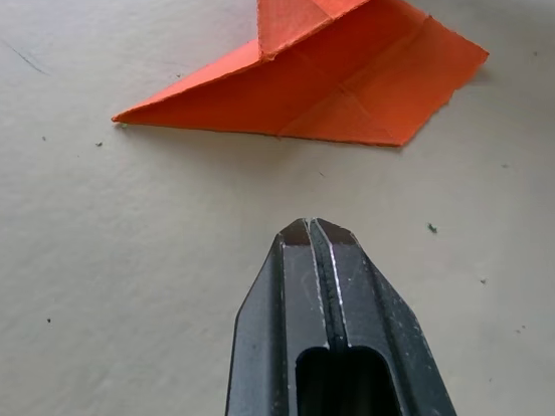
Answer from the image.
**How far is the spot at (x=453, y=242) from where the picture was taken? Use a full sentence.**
The z-distance from the camera to the spot at (x=453, y=242) is 13.4 centimeters.

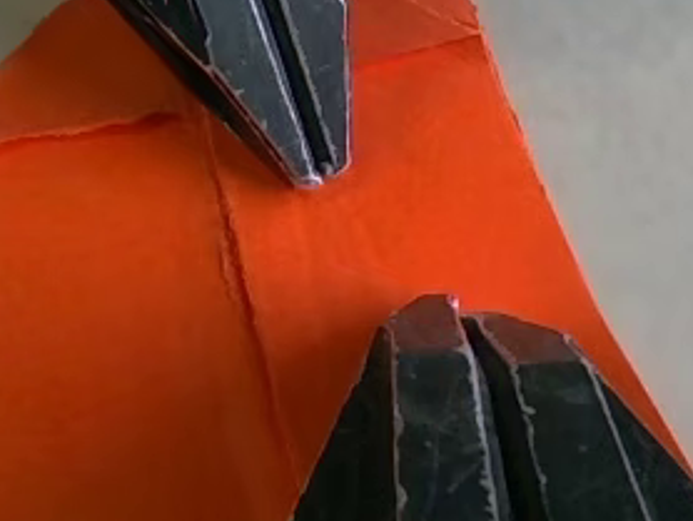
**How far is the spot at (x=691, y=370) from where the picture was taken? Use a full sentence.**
The z-distance from the camera to the spot at (x=691, y=370) is 11.0 centimeters.

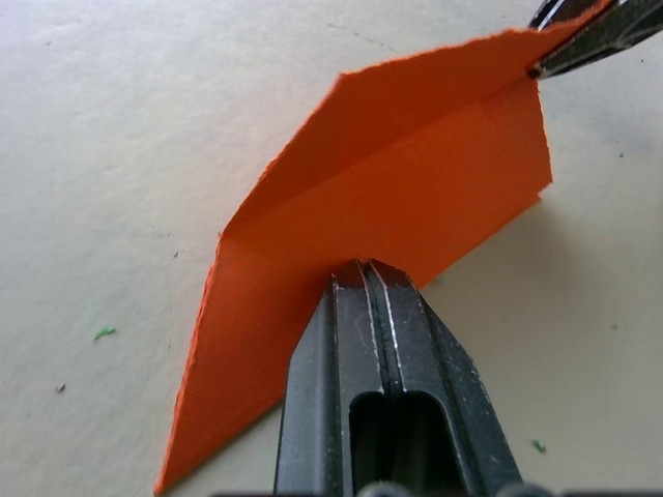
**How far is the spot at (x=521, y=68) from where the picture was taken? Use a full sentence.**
The z-distance from the camera to the spot at (x=521, y=68) is 11.3 centimeters.

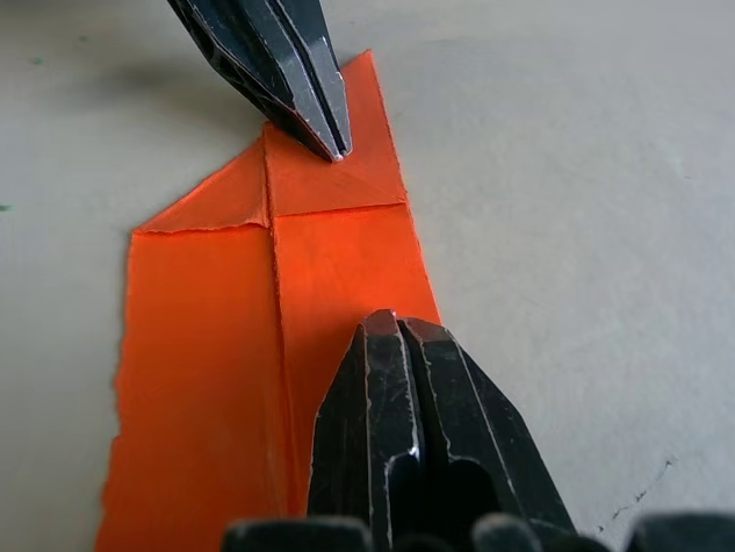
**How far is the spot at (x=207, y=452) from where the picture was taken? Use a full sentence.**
The z-distance from the camera to the spot at (x=207, y=452) is 9.2 centimeters.

